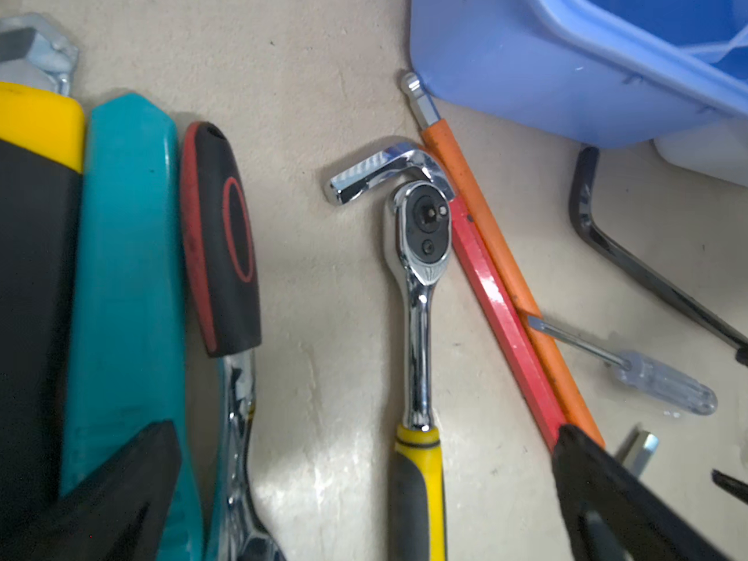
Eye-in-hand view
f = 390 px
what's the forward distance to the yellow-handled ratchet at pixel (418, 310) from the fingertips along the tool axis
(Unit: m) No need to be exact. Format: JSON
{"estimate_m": 0.05}

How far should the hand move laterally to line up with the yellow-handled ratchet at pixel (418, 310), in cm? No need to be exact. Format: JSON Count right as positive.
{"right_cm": 2}

